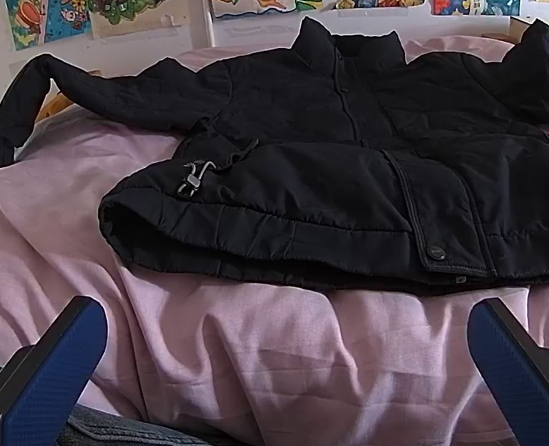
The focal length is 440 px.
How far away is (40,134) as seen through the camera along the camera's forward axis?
57.8cm

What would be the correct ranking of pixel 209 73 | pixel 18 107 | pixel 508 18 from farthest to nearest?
pixel 508 18 → pixel 209 73 → pixel 18 107

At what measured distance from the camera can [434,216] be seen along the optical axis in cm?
32.2

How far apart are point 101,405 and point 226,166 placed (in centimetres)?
20.4

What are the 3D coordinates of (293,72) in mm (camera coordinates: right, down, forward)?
(33, -268, 748)

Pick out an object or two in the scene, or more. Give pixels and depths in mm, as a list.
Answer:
- bed (13, 250): 295 mm
- black padded jacket (365, 173): 351 mm

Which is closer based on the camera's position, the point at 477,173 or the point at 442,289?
the point at 442,289

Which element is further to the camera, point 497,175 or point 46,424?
point 497,175

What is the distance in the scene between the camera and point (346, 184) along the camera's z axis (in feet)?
1.108

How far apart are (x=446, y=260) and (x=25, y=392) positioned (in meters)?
0.275

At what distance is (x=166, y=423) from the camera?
0.915 feet

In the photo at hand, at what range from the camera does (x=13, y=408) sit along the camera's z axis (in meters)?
0.068

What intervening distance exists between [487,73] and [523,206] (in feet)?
1.468

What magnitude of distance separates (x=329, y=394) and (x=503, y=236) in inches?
7.10

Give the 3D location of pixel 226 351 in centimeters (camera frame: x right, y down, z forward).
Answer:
(-3.0, 8.1, 26.5)

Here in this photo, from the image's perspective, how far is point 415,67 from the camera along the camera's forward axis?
0.740m

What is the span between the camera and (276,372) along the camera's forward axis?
258 mm

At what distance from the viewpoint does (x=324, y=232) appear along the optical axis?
11.99 inches
